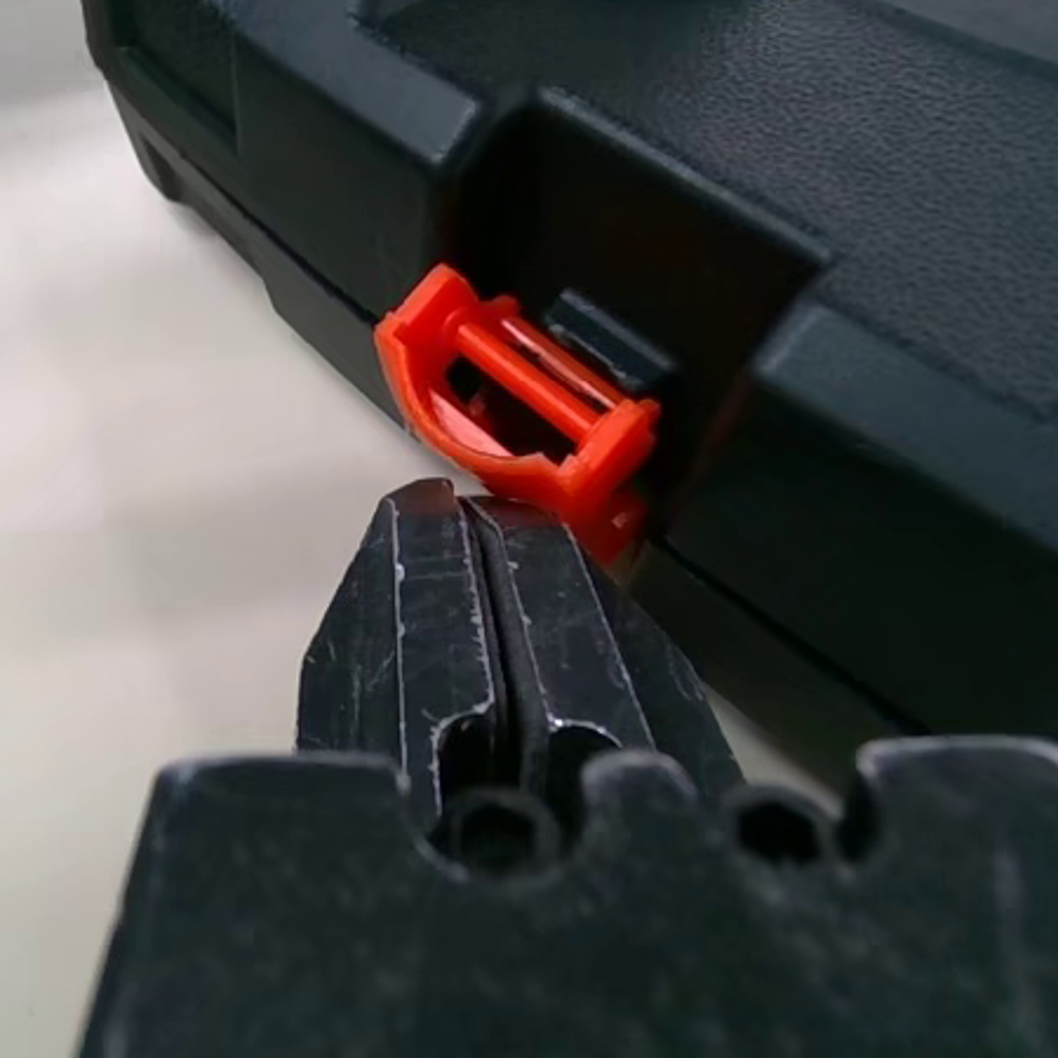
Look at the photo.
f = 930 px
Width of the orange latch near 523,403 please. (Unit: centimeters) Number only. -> 1.7
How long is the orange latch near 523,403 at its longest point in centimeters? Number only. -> 3.5
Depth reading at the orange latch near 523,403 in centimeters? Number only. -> 10.5
